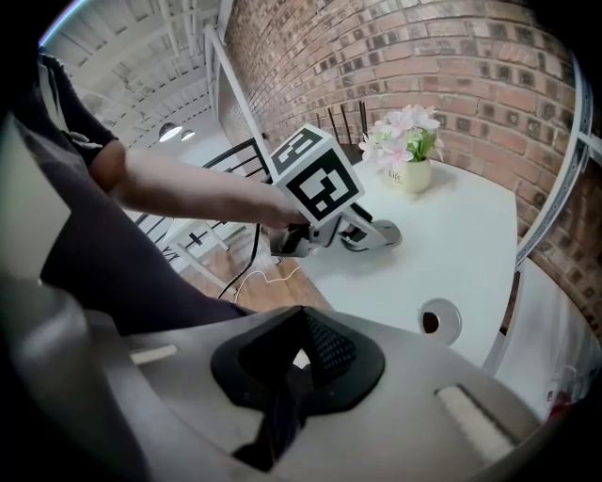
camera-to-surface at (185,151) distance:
338.1 centimeters
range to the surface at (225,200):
15.3 centimeters
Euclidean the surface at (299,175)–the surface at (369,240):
13.3 centimeters
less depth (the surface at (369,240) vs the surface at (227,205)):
The surface at (227,205)
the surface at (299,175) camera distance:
11.3 centimeters
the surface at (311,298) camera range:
96.0 centimeters
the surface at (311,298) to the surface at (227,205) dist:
94.6 centimeters
